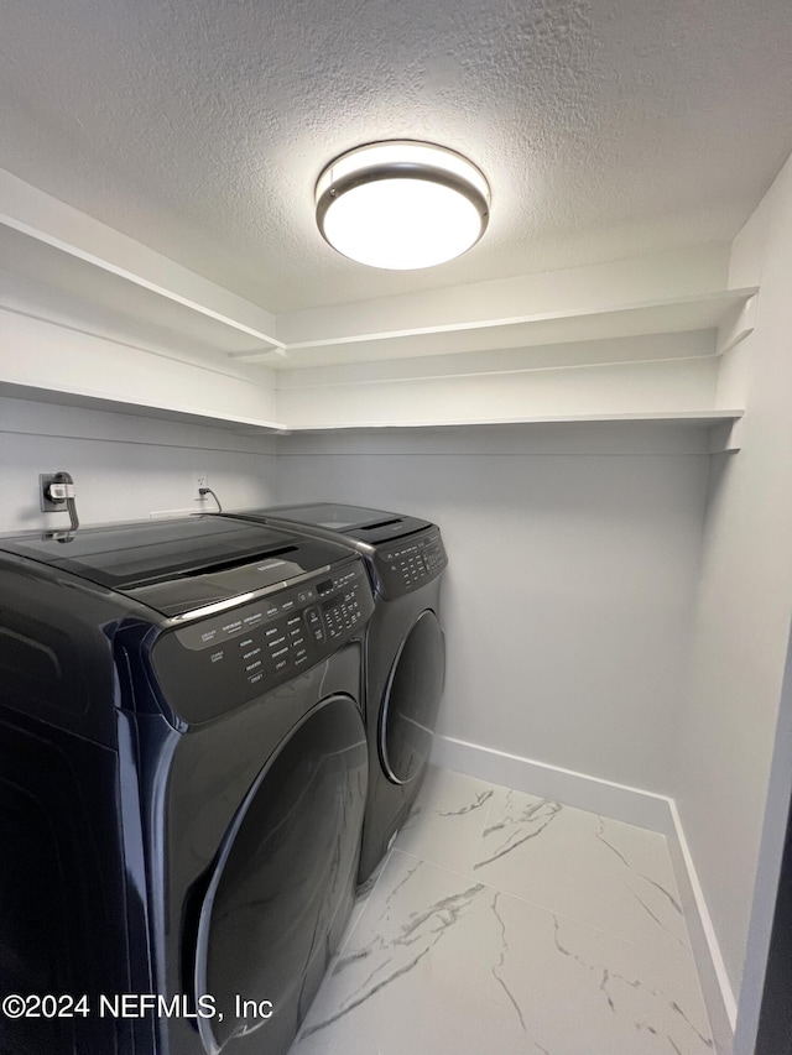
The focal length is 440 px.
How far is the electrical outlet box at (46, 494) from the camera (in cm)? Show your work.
Edge pixels: (50, 473), (53, 513)
True span ~ 11.9 cm
Span in pixels = sqrt((53 - 50)**2 + (513 - 473)**2) = 40 px
Depth = focal length * true span / span in pixels = 440 * 11.9 / 40 = 130.9 cm
